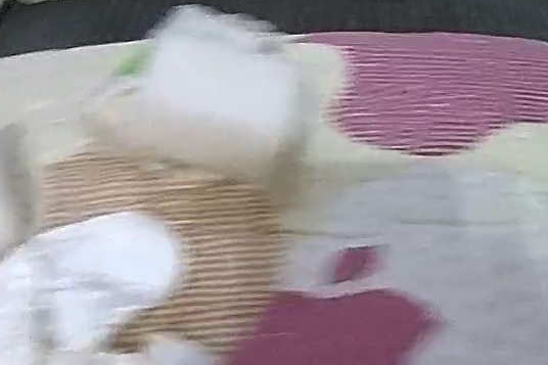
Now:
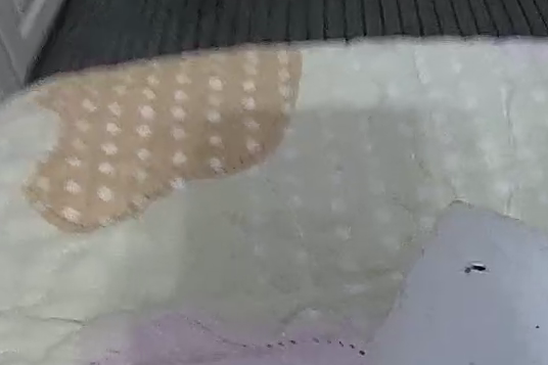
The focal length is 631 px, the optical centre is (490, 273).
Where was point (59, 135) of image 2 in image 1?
out of view
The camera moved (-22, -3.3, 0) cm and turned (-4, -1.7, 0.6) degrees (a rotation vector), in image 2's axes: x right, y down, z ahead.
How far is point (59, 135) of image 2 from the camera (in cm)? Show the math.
Match in image 1: out of view, so can't triangulate
Estimated depth ≈ 19.3 cm
